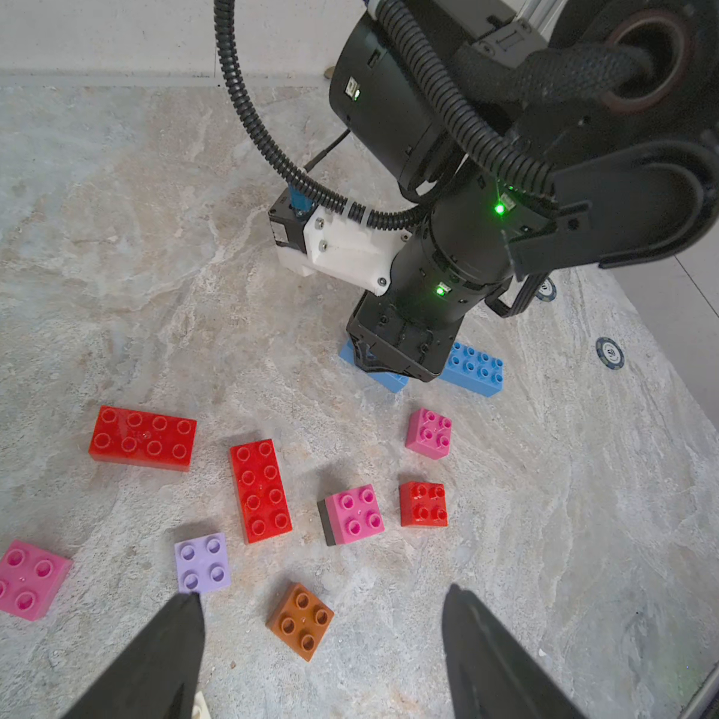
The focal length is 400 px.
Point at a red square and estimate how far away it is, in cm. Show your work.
Pixel: (423, 504)
Opposite edges: (400, 504), (446, 504)
Apparent size = 446 - 400 = 46 px
Real size ≈ 3.7 cm
Distance = focal length · real size / apparent size = 400 · 3.7 / 46 = 32.2 cm
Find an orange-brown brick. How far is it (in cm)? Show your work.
Pixel: (302, 621)
Opposite edges: (280, 606), (323, 635)
Apparent size = √((323 - 280)² + (635 - 606)²) = 52 px
Real size ≈ 3.3 cm
Distance = focal length · real size / apparent size = 400 · 3.3 / 52 = 25.4 cm
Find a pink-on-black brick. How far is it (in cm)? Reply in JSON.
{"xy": [352, 513], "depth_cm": 28.9}
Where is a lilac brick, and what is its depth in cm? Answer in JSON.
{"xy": [202, 562], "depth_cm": 24.9}
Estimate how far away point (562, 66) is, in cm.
14.5
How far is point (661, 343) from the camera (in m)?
0.589
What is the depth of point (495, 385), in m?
0.378
